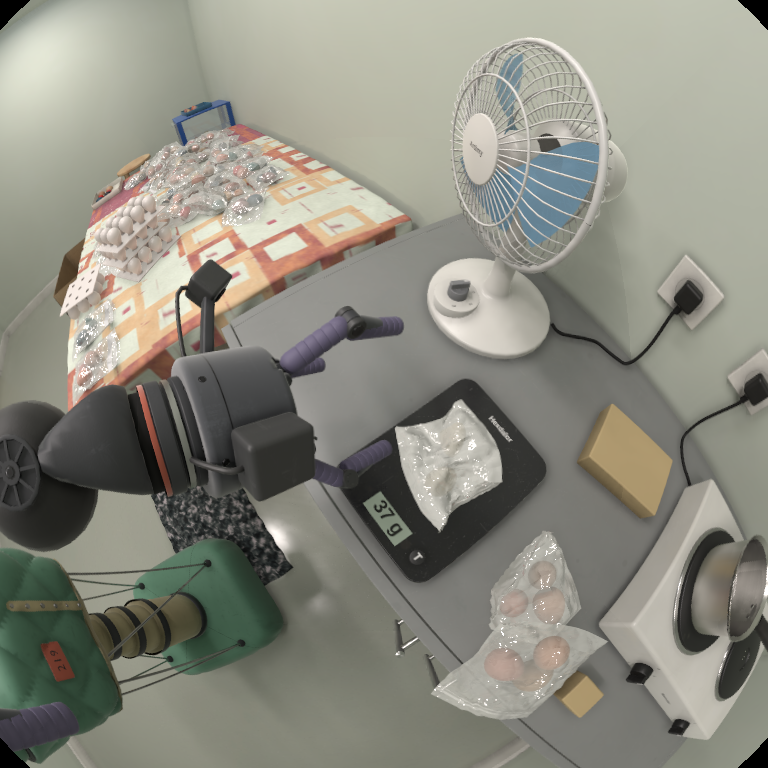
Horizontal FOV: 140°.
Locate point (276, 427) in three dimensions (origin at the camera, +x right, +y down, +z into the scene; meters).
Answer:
(-0.050, 0.020, 0.139)

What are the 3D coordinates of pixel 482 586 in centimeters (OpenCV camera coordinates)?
(11.5, 23.6, 30.2)

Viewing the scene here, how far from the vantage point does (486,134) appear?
21.8cm

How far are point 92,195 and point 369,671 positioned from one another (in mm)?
3836

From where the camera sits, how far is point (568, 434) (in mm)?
386

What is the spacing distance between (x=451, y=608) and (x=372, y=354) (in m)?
0.35

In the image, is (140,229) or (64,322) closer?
(140,229)

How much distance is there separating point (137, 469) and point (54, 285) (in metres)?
3.78

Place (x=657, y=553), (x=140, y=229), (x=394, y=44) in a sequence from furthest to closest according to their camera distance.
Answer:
(x=140, y=229), (x=394, y=44), (x=657, y=553)

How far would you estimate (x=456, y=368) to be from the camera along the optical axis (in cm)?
43.3

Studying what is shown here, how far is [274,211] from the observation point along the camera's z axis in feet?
2.49

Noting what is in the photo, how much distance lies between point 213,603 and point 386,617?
60.4 centimetres

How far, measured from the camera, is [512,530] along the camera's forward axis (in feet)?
1.09

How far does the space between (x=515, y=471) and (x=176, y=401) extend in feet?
1.16

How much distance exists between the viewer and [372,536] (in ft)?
1.09

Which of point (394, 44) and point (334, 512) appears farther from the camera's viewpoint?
point (394, 44)

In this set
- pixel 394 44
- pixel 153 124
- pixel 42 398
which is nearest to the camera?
pixel 394 44

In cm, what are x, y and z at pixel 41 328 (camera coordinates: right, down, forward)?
(-310.5, -50.3, 159.2)

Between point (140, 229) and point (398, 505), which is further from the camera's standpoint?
point (140, 229)

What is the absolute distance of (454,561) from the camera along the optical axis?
31.8cm

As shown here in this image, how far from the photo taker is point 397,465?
35.4cm

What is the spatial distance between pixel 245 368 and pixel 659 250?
1.744 feet

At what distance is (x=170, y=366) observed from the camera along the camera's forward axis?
1.943ft
